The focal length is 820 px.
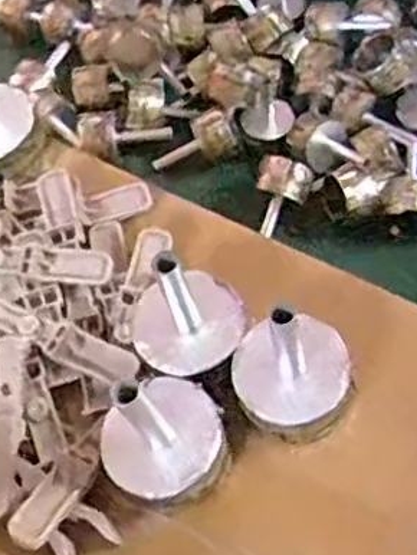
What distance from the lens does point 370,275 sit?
2.925ft

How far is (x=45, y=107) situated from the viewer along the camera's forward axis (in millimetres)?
1011

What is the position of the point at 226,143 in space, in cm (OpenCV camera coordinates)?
(2.1, -15.7, 95.9)

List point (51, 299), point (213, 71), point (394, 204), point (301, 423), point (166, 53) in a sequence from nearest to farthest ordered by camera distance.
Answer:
point (301, 423) → point (51, 299) → point (394, 204) → point (213, 71) → point (166, 53)

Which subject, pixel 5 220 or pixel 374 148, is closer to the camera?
pixel 5 220

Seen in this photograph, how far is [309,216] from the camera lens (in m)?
0.92

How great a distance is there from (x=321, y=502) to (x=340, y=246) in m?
0.50

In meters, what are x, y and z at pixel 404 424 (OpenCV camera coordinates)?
(0.108, 0.081, 0.453)

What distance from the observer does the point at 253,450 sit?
1.499ft

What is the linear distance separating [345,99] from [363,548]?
65.2 centimetres

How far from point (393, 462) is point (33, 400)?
0.657ft

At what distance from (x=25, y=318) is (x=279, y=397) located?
15.8 cm

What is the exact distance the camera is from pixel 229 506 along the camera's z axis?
44.4 cm

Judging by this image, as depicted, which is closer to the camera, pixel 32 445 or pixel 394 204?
pixel 32 445

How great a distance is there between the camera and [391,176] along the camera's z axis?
91.3 centimetres

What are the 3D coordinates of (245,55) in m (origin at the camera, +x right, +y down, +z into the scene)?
(0.046, -0.277, 1.016)

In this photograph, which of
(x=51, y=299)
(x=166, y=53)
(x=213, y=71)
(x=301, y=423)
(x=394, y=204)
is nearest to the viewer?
(x=301, y=423)

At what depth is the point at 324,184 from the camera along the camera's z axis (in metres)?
0.91

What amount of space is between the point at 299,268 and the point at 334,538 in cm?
15.7

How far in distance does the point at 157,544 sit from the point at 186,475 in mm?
48

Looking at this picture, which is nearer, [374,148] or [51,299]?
[51,299]

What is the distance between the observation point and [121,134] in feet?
3.24

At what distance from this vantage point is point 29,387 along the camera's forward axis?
1.547ft
